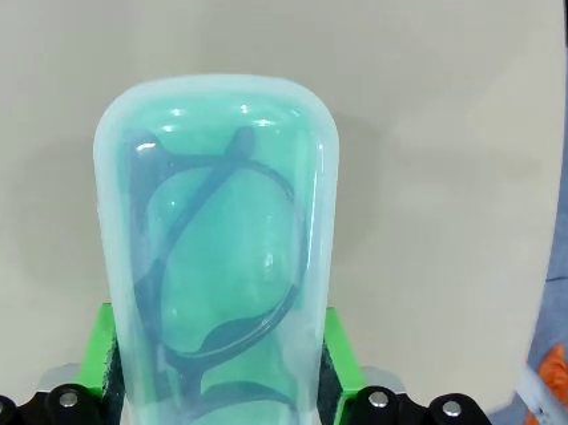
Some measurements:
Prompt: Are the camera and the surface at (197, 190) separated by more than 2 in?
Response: yes

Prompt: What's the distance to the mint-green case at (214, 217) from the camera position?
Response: It's roughly 4.4 in from the lens.

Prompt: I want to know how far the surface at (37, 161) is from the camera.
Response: Depth: 8.0 in.

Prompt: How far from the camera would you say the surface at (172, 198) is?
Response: About 4.3 in from the camera.

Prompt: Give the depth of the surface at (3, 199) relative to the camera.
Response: Roughly 8.1 in from the viewpoint.

